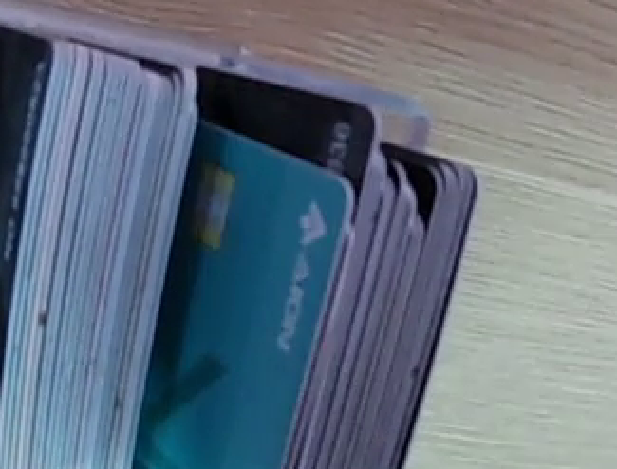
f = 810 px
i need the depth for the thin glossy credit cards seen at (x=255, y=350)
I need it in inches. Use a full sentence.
The distance from the camera to the thin glossy credit cards seen at (x=255, y=350) is 3.9 inches.
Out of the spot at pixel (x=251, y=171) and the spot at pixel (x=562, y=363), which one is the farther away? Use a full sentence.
Given the spot at pixel (x=251, y=171) and the spot at pixel (x=562, y=363), the farther one from the lens is the spot at pixel (x=562, y=363).
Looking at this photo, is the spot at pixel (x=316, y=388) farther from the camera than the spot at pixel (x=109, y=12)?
no
